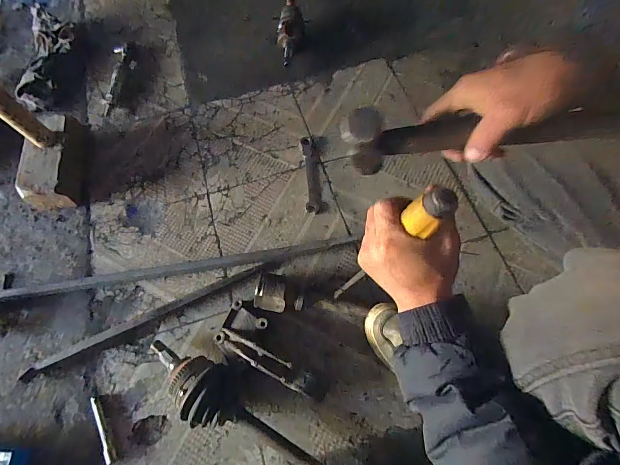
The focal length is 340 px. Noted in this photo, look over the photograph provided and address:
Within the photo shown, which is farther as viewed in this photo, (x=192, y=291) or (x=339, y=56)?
(x=339, y=56)

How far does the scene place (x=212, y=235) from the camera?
2.600ft

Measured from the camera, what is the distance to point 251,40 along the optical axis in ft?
3.53

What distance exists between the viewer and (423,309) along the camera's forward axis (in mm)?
351

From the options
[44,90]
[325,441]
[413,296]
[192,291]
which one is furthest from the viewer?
[44,90]

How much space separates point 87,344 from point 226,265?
1.071 feet

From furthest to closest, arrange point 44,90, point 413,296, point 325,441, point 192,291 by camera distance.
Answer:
point 44,90, point 192,291, point 325,441, point 413,296

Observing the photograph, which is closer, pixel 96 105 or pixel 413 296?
pixel 413 296

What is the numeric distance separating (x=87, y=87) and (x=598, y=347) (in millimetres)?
1259

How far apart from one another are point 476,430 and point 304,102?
87.5cm

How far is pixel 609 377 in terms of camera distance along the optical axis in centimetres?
24.3

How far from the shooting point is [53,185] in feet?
2.49

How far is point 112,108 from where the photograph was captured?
944 millimetres

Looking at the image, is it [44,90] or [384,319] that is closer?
[384,319]

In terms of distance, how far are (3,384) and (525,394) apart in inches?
35.20

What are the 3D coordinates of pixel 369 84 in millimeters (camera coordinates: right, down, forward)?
(168, -430, 970)

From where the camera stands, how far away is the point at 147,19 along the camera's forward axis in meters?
1.08

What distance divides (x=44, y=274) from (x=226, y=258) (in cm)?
42.3

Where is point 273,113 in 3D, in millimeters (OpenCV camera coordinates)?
(-110, -344, 942)

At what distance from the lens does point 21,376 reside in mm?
638

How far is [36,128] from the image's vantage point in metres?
0.73

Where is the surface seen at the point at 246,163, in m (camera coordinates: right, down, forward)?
(-0.172, -0.185, 0.875)

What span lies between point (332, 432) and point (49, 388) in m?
0.58
